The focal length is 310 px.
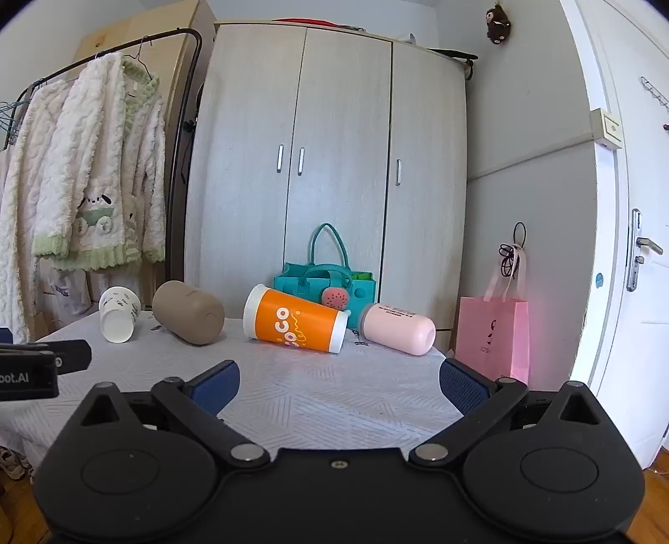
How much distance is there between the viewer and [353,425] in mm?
256

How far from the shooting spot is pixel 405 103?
40.02 inches

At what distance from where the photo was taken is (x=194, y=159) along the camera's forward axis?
91.1 cm

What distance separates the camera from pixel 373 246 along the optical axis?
1.09m

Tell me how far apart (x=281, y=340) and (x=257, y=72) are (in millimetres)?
996

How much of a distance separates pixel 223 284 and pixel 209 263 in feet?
0.28

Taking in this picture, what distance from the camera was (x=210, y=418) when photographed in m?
0.07

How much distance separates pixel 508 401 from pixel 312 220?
1005 mm

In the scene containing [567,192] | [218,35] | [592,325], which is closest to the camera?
[592,325]

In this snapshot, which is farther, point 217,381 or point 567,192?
point 567,192

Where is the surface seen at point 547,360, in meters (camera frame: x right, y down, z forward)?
(0.557, 0.180, 0.674)

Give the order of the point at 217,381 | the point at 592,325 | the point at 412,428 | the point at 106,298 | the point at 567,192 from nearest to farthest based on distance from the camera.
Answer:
the point at 217,381 → the point at 412,428 → the point at 106,298 → the point at 592,325 → the point at 567,192

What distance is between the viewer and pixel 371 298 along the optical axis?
91.2cm

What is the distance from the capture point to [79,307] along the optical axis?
98.7 centimetres

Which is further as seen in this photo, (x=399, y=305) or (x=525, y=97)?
(x=399, y=305)

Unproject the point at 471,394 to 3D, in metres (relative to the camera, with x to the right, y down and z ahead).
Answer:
(0.049, 0.037, 0.102)

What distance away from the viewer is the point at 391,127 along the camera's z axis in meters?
1.03

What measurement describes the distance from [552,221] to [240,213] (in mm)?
957

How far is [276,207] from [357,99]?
0.50m

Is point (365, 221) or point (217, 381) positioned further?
point (365, 221)

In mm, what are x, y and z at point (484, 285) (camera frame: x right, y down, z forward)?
(532, -24, 1039)

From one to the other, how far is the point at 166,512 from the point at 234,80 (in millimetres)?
1199

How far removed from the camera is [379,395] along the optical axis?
1.038 ft
